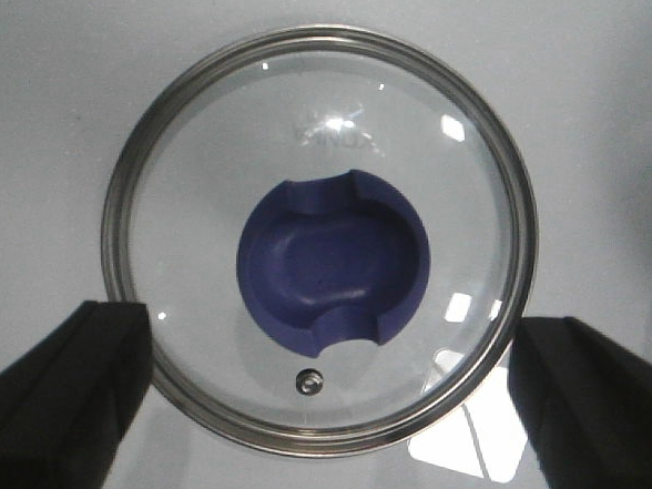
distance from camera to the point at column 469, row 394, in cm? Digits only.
23.5
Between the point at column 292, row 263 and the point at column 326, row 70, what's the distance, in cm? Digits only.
9.1
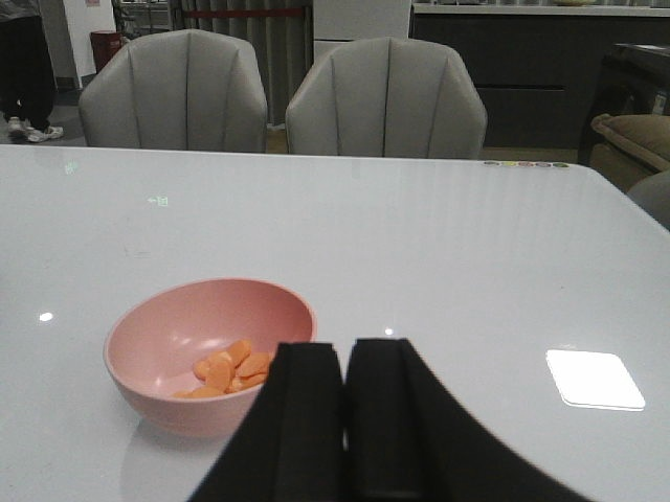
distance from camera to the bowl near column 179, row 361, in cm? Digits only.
38.5
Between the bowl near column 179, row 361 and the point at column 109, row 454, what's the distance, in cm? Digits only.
8.0
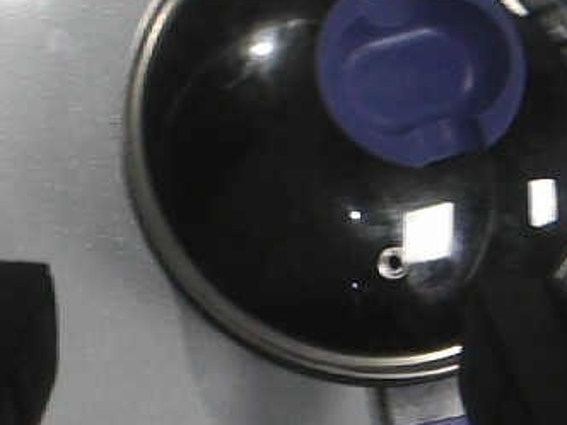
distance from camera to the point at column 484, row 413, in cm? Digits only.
10.5
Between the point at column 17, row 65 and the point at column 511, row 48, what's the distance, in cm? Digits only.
22.2
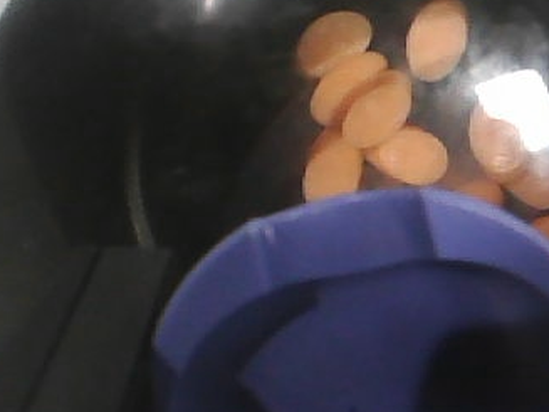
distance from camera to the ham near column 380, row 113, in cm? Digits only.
24.0
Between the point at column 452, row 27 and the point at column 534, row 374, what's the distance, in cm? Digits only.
15.6
